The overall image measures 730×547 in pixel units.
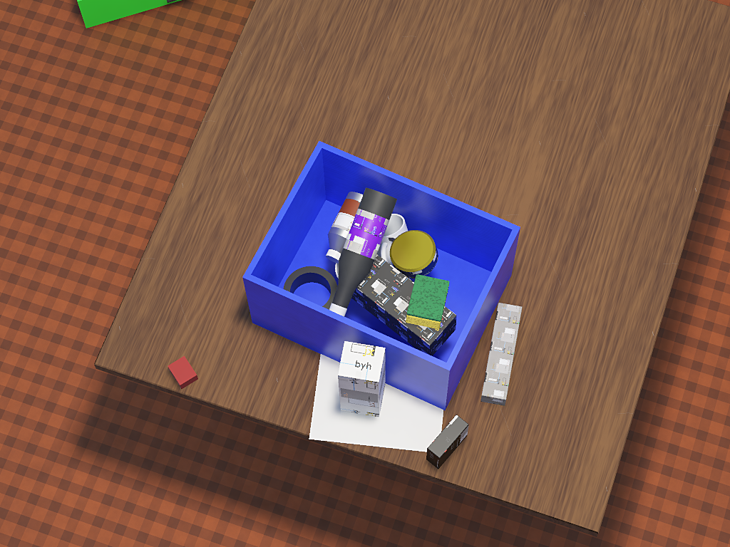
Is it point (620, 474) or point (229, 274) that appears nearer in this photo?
point (229, 274)

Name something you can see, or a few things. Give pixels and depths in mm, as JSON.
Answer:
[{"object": "box", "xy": [393, 306], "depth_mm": 2777}]

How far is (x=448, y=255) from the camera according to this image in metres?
2.984

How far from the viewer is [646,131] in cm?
308.8

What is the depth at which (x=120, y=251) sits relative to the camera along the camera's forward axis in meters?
3.658

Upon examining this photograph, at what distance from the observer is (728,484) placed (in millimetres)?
3419

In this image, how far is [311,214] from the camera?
2970 millimetres

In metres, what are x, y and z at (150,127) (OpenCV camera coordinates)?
(-0.520, -0.356, 3.786)

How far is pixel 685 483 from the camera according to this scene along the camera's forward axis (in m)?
3.421

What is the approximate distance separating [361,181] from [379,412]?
42.7cm

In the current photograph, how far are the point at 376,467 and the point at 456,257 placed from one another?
26.32 inches

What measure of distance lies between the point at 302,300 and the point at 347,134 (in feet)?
1.645

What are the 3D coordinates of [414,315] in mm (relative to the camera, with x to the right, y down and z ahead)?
(87, 75, 2741)

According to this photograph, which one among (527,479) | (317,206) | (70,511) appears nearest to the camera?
(527,479)

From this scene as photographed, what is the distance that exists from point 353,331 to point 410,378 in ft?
0.513

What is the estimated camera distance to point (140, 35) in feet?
12.757

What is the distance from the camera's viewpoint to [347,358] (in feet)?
8.846

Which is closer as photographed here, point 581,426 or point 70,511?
point 581,426
